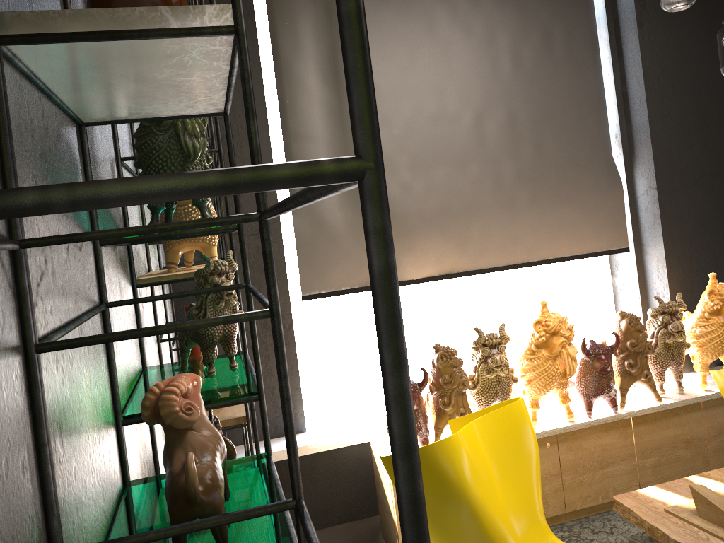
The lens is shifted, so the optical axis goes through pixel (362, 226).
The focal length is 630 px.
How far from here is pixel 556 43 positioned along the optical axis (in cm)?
401

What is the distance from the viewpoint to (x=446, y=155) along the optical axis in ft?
12.5

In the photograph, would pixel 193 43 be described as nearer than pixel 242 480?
Yes

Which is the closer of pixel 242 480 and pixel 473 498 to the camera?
pixel 242 480

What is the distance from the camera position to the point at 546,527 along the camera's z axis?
2.43 meters

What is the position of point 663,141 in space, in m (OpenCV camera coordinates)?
(1.89, -0.53, 3.93)

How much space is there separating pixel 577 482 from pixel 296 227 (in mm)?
2031

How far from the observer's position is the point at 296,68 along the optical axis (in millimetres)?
3597

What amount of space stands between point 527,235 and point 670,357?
1.05m

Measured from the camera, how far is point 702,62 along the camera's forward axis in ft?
13.2

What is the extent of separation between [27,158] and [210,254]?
1.07 meters

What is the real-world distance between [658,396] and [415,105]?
2122 mm

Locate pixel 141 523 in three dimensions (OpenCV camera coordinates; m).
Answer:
(-0.34, 0.46, 0.96)

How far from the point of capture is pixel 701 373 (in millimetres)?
3528

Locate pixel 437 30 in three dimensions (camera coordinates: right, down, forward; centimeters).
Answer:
(46, -120, 381)

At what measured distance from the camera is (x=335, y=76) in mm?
3640

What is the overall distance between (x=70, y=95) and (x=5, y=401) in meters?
0.52

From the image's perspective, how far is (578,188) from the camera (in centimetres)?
401

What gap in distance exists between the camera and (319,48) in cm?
365

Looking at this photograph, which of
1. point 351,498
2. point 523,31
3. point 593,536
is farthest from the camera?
point 523,31

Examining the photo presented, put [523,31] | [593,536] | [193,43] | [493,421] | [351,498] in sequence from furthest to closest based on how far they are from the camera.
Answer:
[523,31]
[351,498]
[593,536]
[493,421]
[193,43]

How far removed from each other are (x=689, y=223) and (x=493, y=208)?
4.16ft

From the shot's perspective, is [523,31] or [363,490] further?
[523,31]
